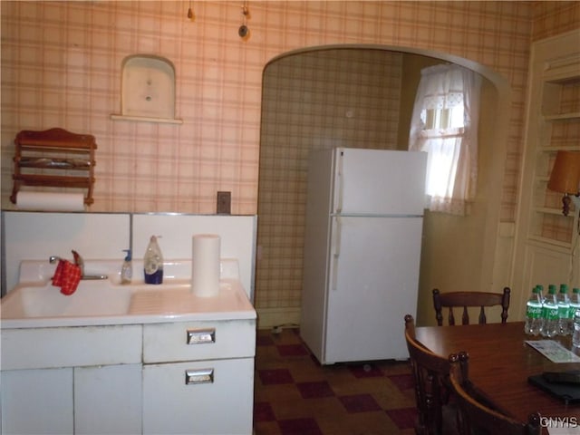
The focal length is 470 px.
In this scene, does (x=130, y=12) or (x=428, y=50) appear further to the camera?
(x=428, y=50)

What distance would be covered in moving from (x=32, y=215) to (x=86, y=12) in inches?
39.9

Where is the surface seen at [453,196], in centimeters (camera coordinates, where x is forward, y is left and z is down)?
(352, -122, -16)

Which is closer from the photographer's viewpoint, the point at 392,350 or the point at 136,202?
the point at 136,202

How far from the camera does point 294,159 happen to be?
408cm

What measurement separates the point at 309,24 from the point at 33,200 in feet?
5.43

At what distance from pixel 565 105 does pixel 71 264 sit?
2919 millimetres

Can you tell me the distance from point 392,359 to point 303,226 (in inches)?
52.8

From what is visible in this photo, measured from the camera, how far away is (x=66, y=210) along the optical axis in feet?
7.48

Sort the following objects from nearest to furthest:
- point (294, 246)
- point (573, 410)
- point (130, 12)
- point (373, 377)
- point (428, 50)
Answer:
point (573, 410), point (130, 12), point (428, 50), point (373, 377), point (294, 246)

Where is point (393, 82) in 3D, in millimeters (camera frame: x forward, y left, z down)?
(4262, -939, -1227)

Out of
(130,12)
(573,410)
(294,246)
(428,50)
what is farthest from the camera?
(294,246)

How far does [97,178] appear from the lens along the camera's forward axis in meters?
2.36

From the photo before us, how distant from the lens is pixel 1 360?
1.78 metres

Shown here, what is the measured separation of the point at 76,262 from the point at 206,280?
63cm

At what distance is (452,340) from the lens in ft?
6.26

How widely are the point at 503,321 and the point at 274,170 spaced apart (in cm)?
229

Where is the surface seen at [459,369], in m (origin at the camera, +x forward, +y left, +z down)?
(1.45, -0.52, 0.47)

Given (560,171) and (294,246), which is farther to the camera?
(294,246)

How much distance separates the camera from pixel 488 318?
3.13m

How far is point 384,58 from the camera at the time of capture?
13.8ft

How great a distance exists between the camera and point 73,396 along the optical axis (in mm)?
1859

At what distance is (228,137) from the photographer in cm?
249
